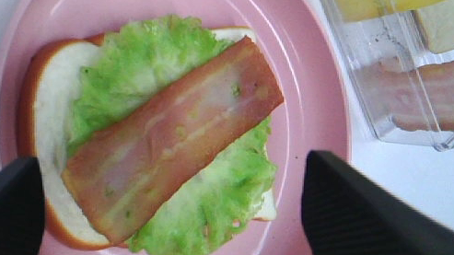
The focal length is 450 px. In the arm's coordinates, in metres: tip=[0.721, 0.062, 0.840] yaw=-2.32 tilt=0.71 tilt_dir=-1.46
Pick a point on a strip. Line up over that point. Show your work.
Strip: at (133, 164)
Spot straight below the gripper: (71, 167)
Gap right in the picture ≈ 0.028 m
Gap up in the picture ≈ 0.001 m
Picture right, in the arm's axes = (cos(yaw), sin(yaw)) = (cos(-2.32), sin(-2.32)) = (-0.681, -0.732)
Picture up, in the arm's axes = (-sin(yaw), cos(yaw)) = (0.732, -0.681)
Move = gap right × picture right + gap up × picture up = 0.028 × (-0.681, -0.732) + 0.001 × (0.732, -0.681) = (-0.018, -0.021) m
Target = tip + move = (0.721, 0.062) + (-0.018, -0.021) = (0.703, 0.041) m
Length of the move = √((-0.018)² + (-0.021)²) = 0.028 m
Lined up before moving (within 0.02 m)? 0.028 ≥ 0.02, so no
